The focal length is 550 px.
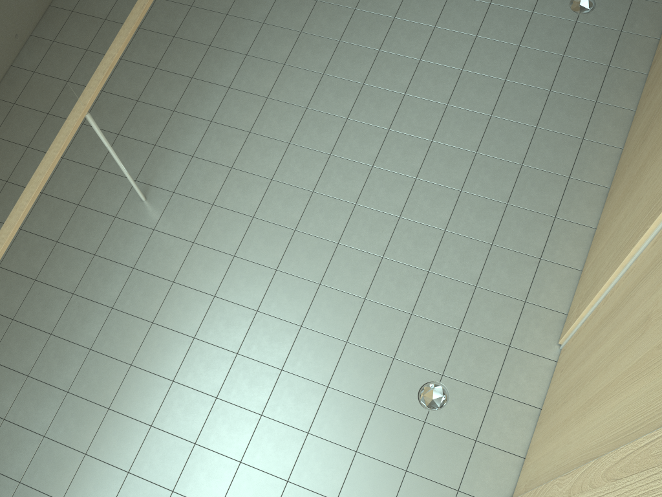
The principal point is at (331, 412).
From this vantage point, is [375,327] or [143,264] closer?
[375,327]

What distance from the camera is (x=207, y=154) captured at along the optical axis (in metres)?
4.03

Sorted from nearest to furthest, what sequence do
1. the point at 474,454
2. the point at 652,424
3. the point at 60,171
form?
1. the point at 652,424
2. the point at 474,454
3. the point at 60,171

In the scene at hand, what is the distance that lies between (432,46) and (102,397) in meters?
3.50

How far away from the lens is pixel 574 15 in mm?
4035

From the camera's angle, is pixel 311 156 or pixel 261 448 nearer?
pixel 261 448

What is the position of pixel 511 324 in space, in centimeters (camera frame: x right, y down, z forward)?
(114, -56, 347)

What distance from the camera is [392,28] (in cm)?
417

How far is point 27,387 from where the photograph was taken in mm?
3686

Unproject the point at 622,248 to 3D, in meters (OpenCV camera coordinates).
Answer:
(1.36, -0.77, 2.57)

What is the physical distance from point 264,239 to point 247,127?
96cm

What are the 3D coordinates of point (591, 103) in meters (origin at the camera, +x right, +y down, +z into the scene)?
(1.81, -2.15, 3.83)

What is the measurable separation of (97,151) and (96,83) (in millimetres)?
1023

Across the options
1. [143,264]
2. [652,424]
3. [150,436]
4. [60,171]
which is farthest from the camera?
[60,171]

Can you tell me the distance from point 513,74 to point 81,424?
153 inches

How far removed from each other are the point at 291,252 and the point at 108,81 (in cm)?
217

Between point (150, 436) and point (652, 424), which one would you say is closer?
point (652, 424)

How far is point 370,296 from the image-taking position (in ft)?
11.9

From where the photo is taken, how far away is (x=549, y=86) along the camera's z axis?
12.8 feet

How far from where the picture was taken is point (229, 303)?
3.70 metres

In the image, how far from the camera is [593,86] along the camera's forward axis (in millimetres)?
3861

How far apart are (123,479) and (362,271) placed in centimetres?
205

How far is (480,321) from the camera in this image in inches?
138
